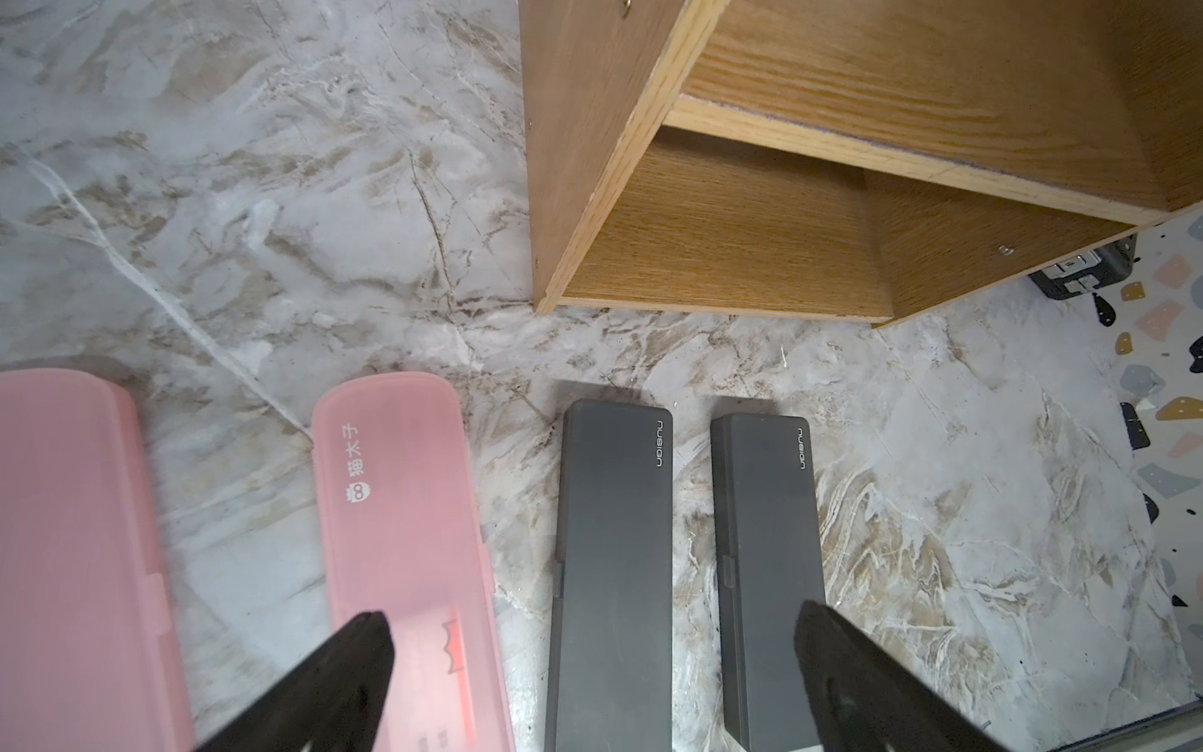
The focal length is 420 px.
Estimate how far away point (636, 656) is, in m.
0.236
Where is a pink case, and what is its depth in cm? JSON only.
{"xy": [407, 554], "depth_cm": 21.6}
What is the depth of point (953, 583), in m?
0.356
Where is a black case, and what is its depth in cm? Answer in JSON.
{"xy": [766, 515], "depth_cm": 27.9}
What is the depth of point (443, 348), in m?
0.259
